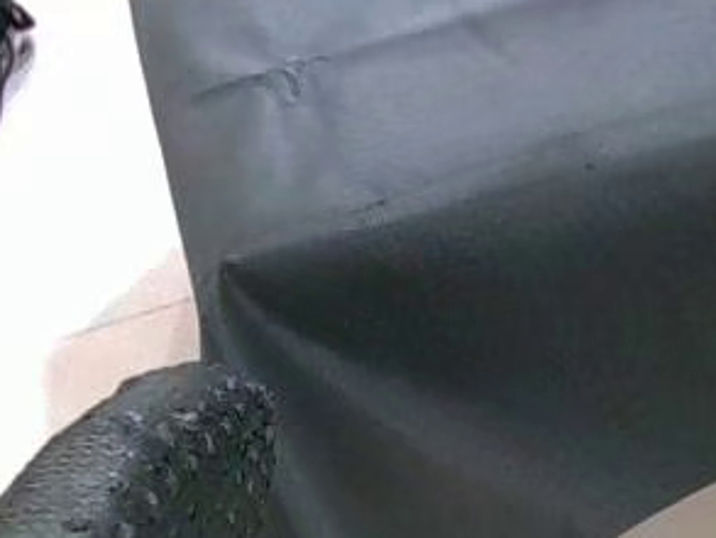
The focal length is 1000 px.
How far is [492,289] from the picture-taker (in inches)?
9.72

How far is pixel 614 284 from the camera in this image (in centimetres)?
25.2

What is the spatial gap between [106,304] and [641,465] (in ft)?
3.101

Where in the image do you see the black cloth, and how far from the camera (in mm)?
(648, 211), 248 mm

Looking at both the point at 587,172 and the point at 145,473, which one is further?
the point at 587,172

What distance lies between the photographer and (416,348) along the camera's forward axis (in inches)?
9.76

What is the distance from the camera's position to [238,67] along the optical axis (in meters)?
0.292

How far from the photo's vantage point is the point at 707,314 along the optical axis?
26.1 centimetres

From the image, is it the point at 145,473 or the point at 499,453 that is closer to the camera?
the point at 145,473

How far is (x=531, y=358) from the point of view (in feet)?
0.831

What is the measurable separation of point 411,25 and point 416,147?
5.3 centimetres

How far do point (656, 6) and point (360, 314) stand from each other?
0.130m

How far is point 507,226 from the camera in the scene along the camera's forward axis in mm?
245

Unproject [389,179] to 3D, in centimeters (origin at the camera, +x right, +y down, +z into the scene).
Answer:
(0.9, -2.3, 25.3)

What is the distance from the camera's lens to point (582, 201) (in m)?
0.246

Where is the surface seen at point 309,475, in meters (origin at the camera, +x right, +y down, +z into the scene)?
(-0.011, 0.050, 0.245)

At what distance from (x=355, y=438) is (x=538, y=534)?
0.060 m

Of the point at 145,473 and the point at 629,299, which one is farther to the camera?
the point at 629,299
